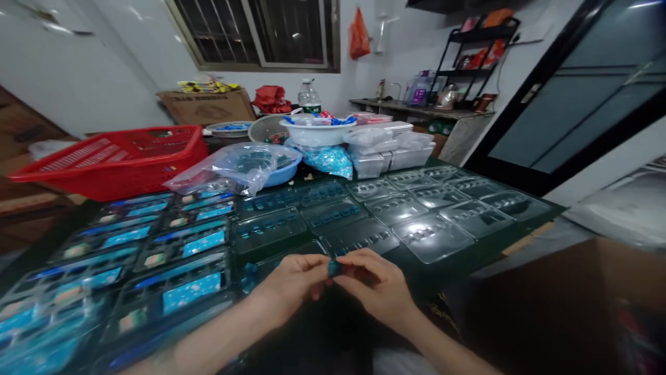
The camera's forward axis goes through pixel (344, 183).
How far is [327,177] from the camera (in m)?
0.602

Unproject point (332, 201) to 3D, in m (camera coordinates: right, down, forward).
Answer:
(-0.034, 0.069, 0.480)

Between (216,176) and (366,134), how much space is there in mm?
474

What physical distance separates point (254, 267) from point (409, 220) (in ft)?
1.167

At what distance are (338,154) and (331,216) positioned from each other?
298mm

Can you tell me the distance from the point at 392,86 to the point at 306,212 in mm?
2164

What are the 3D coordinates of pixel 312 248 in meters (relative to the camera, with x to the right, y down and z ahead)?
(-0.066, 0.181, 0.344)

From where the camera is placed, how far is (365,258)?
0.697 feet

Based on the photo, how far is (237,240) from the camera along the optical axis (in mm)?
371

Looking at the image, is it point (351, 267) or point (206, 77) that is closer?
point (351, 267)

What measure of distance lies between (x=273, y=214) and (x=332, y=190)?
19.6 centimetres

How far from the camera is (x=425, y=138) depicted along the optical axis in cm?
63.3

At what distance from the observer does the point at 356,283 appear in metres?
0.199

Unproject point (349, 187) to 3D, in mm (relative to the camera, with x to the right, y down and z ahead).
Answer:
(19, 16, 551)

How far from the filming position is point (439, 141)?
1.407m

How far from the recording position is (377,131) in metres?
0.584

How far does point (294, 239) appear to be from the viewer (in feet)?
1.203

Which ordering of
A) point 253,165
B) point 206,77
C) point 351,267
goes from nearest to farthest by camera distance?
point 351,267 < point 253,165 < point 206,77

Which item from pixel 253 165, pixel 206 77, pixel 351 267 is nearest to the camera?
pixel 351 267

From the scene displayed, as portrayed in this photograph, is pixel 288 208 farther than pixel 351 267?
Yes

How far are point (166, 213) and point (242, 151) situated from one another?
30.3 cm

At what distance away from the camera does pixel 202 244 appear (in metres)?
0.348
